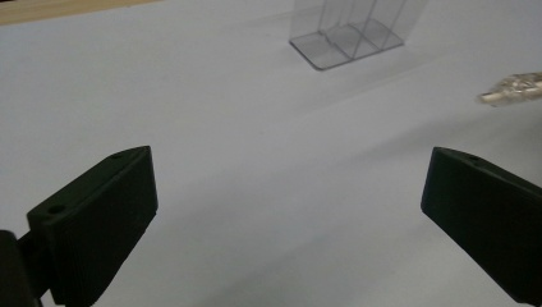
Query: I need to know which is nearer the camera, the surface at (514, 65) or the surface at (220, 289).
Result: surface at (220, 289)
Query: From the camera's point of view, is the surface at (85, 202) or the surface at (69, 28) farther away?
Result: surface at (69, 28)
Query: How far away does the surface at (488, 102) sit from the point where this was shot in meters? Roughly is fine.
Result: 0.16
